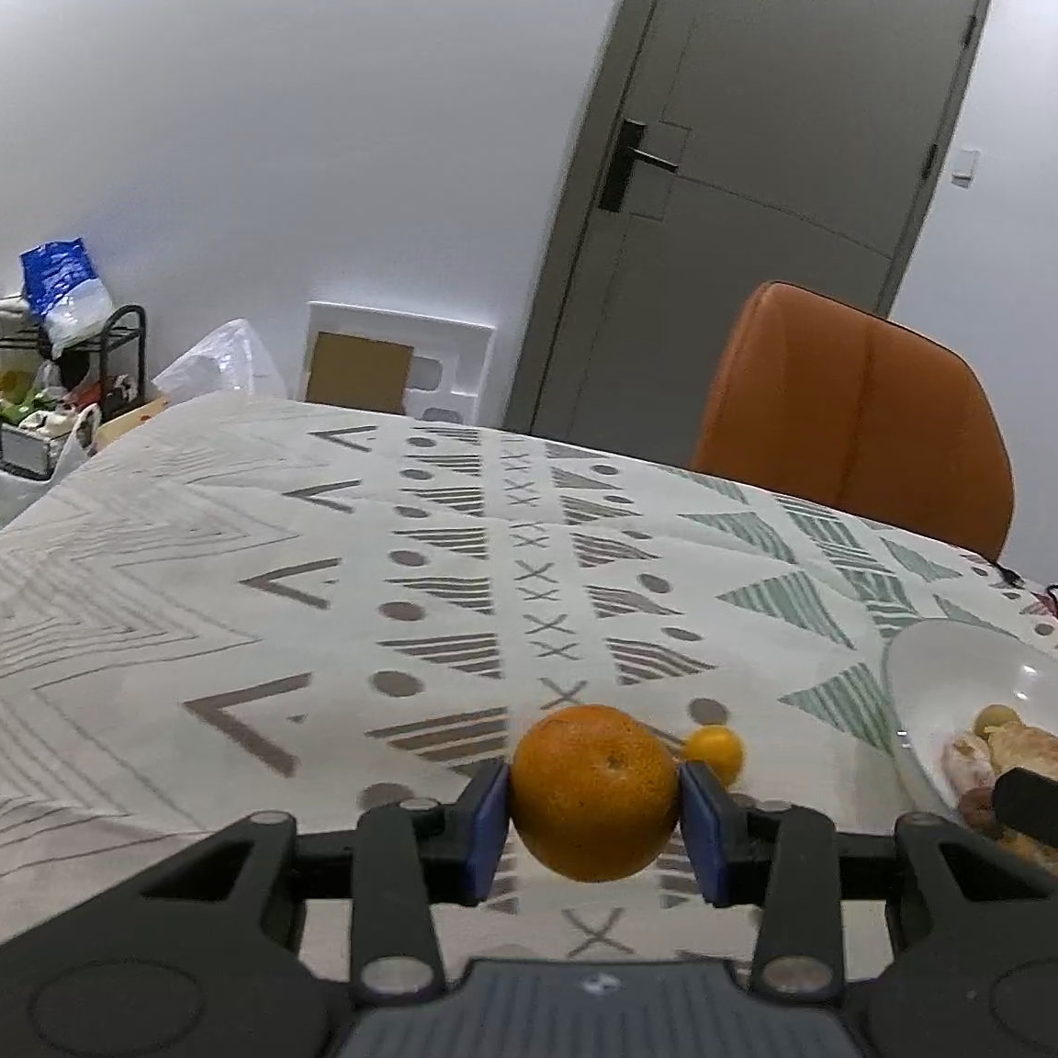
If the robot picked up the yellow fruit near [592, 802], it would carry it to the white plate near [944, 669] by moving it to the right in the frame.
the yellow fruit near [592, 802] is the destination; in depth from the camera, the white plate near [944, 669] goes closer
